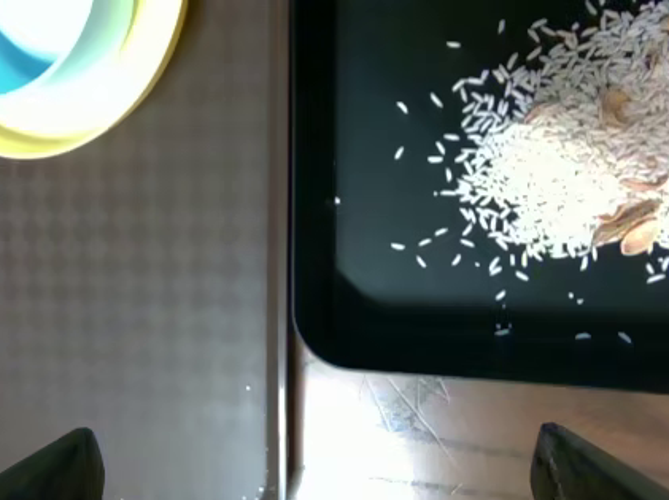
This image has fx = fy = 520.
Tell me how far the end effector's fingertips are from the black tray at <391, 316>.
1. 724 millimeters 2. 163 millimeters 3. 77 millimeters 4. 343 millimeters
2.
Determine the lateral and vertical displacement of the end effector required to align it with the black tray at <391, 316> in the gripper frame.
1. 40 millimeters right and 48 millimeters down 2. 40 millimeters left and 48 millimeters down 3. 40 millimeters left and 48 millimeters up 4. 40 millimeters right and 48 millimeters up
1.
